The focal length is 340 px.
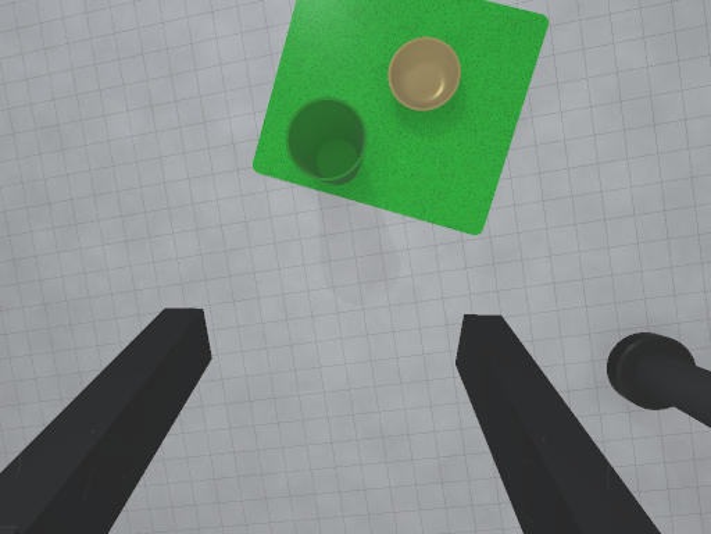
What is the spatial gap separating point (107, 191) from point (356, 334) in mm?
395

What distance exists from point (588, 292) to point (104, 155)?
66.3cm

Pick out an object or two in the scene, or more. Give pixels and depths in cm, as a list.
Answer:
- cup (327, 141): 43.7 cm
- bowl (424, 74): 42.6 cm

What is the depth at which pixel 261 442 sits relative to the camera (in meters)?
0.47

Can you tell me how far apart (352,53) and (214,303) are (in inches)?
14.74

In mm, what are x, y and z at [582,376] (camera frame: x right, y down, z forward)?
(287, 138, 433)

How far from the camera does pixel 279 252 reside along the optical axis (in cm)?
45.7

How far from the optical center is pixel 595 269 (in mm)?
425

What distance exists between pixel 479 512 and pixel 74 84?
2.608ft

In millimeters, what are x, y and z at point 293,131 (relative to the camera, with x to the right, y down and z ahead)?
(-66, -145, 366)

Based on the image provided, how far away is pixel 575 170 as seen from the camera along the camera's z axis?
0.42 meters

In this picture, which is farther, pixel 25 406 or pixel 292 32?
pixel 25 406

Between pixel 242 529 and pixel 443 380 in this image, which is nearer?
pixel 443 380

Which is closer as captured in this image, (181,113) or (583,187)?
(583,187)

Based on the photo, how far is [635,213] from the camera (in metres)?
0.42

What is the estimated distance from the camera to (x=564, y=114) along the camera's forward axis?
0.42m

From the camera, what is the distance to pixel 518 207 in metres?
0.43

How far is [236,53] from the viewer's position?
449mm
